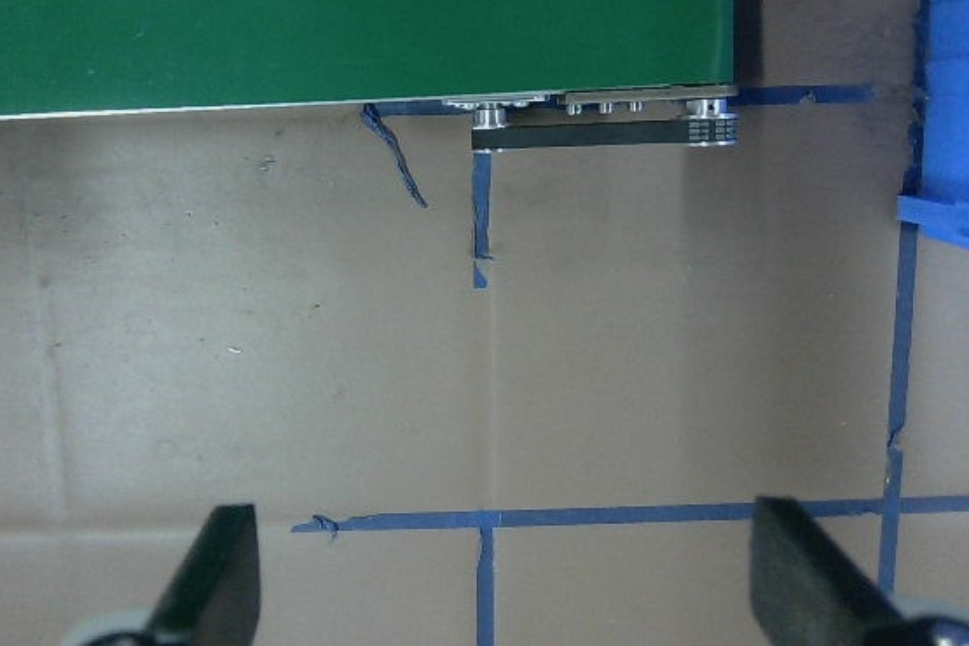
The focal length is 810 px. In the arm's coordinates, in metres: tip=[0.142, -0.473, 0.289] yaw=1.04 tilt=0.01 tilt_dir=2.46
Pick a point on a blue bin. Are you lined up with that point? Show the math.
Blue bin: pixel (954, 208)
Where the gripper would land: (462, 291)
Error right in the image: about 0.238 m
Error up in the image: about 0.047 m
Image right, in the arm's axes = (cos(yaw), sin(yaw)) = (cos(1.04), sin(1.04)) = (0.506, 0.862)
Image up, in the arm's axes = (-sin(yaw), cos(yaw)) = (-0.862, 0.506)
Move = error right * image right + error up * image up = 0.238 * (0.506, 0.862) + 0.047 * (-0.862, 0.506) = (0.080, 0.229) m
Goal = tip + move = (0.142, -0.473) + (0.080, 0.229) = (0.222, -0.244) m
Distance to move = sqrt(0.080^2 + 0.229^2) = 0.243 m
Lined up (within 0.02 m)? 0.243 >= 0.02, so no
